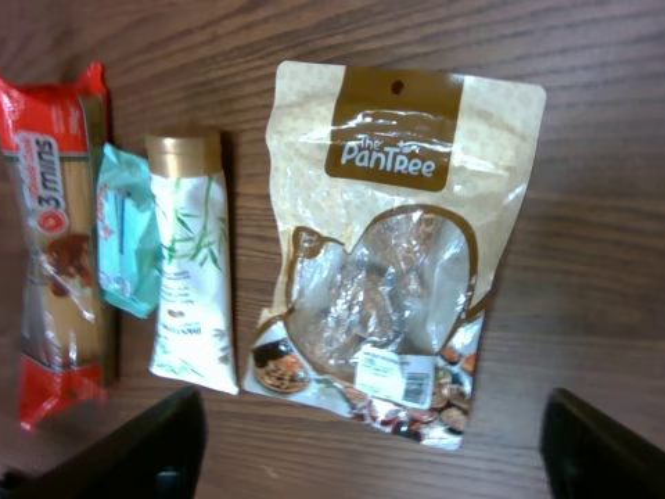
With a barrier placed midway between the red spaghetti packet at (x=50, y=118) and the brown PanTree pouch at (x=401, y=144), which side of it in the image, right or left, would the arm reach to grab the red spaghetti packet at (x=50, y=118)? left
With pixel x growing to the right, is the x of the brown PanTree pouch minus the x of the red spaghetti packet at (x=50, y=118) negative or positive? positive
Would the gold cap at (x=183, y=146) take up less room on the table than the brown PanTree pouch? yes
